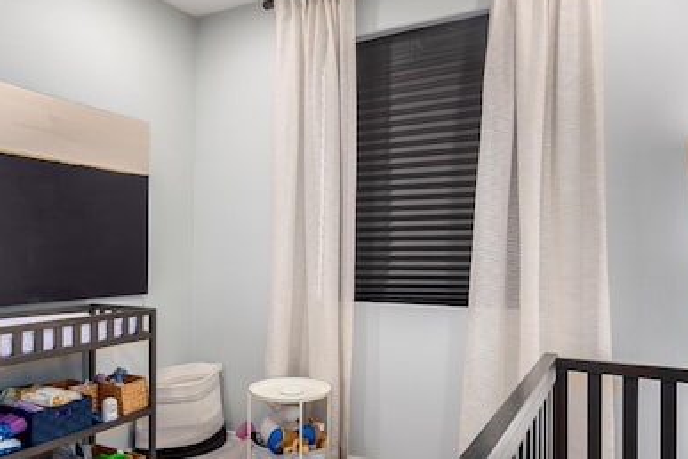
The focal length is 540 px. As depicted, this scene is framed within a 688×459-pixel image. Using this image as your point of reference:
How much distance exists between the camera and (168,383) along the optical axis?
2840 millimetres

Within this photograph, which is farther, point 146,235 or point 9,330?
point 146,235

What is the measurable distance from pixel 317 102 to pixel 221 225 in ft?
3.16

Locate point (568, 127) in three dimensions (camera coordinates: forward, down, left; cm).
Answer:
(233, -42, -92)

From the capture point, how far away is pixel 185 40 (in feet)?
10.9

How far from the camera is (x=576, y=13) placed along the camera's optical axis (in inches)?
92.2

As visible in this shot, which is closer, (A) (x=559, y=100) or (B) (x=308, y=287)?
(A) (x=559, y=100)

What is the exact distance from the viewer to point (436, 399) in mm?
2681

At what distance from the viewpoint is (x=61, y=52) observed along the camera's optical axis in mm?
2548

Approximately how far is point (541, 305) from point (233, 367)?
5.84ft

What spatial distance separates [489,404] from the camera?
242 centimetres

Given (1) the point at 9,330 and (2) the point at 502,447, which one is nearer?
(2) the point at 502,447

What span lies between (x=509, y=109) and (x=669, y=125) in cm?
61

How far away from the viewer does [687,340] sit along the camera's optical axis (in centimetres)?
224

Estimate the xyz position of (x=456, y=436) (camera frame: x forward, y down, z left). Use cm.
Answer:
(264, 100, -53)

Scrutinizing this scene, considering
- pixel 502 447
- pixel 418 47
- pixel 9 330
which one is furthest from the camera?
pixel 418 47

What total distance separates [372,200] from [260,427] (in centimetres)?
133

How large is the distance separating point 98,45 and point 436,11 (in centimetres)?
171

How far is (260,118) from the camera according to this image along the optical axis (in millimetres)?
3169

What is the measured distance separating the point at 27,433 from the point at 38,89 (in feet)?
4.94

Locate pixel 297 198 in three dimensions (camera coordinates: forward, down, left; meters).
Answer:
(2.93, -0.17, 0.25)

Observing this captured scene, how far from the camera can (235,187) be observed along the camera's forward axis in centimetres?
323

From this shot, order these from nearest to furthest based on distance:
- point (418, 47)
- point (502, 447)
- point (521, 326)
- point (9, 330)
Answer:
point (502, 447) < point (9, 330) < point (521, 326) < point (418, 47)
